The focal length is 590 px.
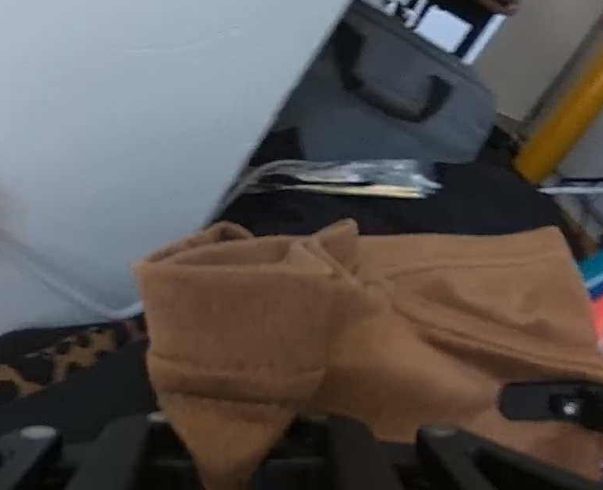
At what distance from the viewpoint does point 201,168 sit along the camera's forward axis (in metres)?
0.317

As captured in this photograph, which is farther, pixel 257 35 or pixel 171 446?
pixel 257 35

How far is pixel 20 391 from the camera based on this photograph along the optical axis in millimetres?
269

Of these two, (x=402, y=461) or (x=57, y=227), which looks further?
(x=57, y=227)

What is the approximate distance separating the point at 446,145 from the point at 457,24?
0.523 feet

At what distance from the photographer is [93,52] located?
0.222 metres

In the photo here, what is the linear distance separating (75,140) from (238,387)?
19.5 cm

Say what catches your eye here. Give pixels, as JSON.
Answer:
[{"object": "brown garment", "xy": [394, 326]}]

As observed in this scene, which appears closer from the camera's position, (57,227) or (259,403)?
(259,403)

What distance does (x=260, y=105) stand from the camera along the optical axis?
0.308 meters

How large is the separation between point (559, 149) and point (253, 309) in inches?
40.57

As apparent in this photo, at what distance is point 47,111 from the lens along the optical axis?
22.9 centimetres

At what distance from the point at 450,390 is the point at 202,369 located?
14.5 cm

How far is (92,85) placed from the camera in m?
0.233

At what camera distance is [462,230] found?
51.4cm

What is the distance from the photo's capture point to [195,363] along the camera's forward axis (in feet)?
0.310

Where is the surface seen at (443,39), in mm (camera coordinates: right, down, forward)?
(186, -259, 688)

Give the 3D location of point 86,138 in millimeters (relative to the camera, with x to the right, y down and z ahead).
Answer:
(-99, -51, 254)
